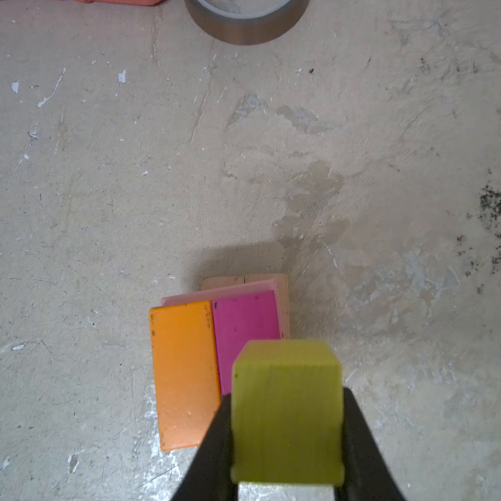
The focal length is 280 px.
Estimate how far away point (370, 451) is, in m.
0.064
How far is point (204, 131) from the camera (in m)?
0.186
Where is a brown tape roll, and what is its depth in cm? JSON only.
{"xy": [236, 28], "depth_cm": 18.5}
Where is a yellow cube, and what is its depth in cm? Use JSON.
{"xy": [286, 374], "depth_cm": 7.5}
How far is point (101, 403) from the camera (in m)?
0.164
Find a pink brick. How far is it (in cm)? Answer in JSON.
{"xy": [244, 315], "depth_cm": 13.0}
